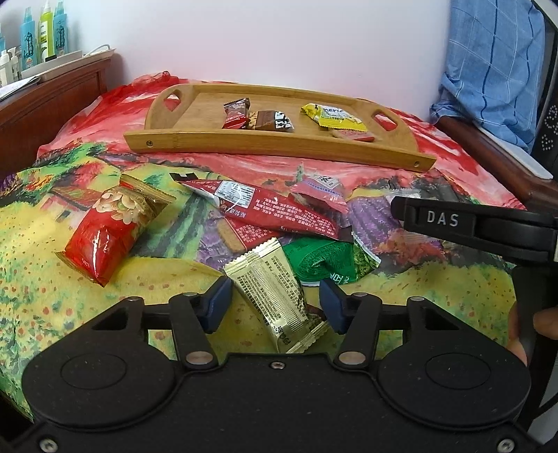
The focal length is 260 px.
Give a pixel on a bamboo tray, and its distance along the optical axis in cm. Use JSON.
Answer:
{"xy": [244, 146], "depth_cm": 26.8}

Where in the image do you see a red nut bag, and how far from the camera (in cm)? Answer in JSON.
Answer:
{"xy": [107, 229], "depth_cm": 14.5}

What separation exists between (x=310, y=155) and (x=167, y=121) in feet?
0.609

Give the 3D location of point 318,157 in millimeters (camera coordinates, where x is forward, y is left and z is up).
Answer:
(285, -46, 70)

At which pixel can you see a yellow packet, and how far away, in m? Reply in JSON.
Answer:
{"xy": [331, 115], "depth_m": 0.359}

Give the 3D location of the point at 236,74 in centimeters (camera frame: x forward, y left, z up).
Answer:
(61.7, 10.9, 39.0)

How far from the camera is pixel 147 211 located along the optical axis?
16.9 cm

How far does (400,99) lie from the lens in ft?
2.156

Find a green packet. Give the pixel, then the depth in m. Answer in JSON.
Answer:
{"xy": [320, 258], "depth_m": 0.163}

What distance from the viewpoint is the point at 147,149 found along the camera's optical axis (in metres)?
0.256

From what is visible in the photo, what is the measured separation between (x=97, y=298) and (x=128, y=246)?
0.044m

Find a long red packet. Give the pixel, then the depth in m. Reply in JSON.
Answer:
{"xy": [276, 212], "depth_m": 0.192}

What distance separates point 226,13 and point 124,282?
2.186 feet

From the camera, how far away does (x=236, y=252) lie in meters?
0.182

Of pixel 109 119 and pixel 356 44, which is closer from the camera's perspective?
pixel 109 119

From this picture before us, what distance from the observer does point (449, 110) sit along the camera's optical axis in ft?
1.930

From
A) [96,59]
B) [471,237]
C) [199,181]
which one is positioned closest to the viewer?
[471,237]

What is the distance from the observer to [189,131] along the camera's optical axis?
0.250m

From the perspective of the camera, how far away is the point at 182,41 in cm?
54.0

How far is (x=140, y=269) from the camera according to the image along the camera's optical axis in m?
0.161

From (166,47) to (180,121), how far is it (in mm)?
438

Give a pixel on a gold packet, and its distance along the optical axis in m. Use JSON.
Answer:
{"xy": [276, 289], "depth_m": 0.139}

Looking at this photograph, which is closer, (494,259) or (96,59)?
(494,259)
